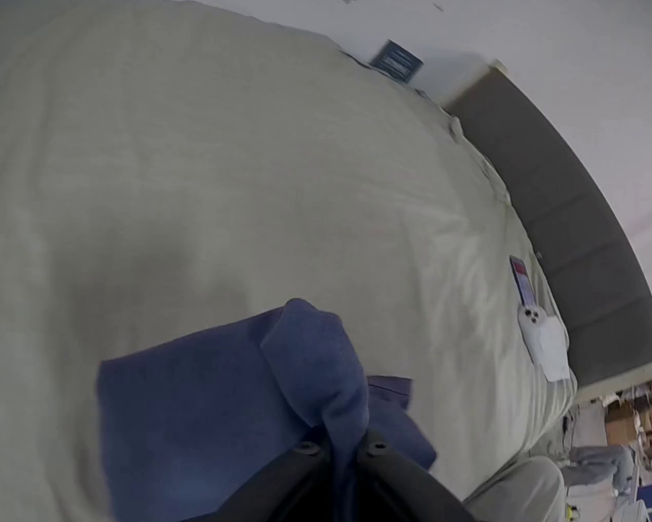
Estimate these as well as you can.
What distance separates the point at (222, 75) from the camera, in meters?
Close to 0.401 meters.
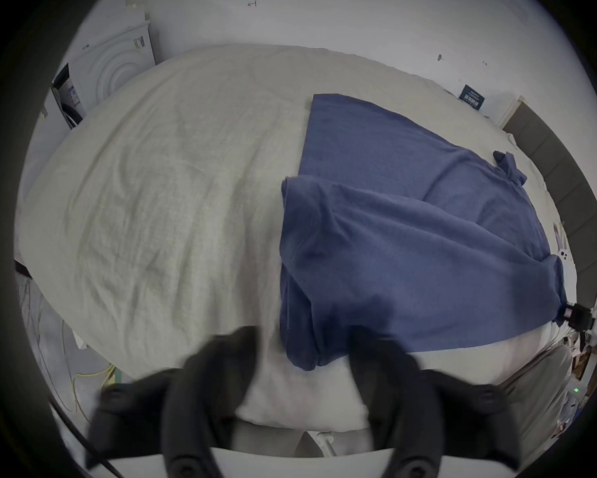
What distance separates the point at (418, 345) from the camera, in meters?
Close to 0.137 meters.
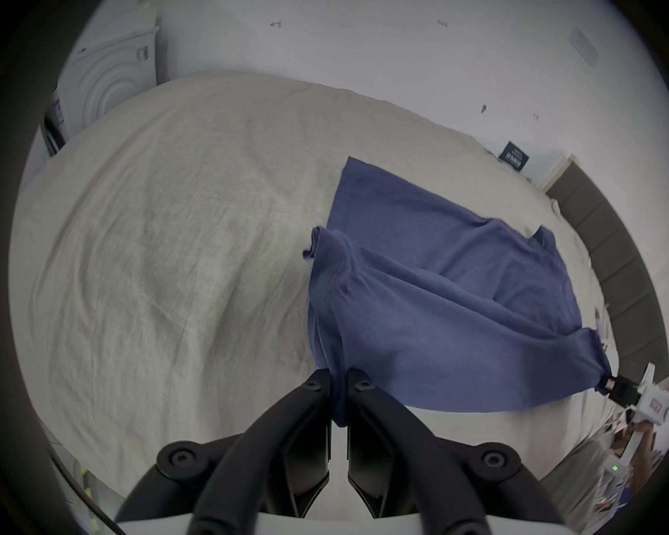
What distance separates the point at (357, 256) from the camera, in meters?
Close to 0.193 meters.
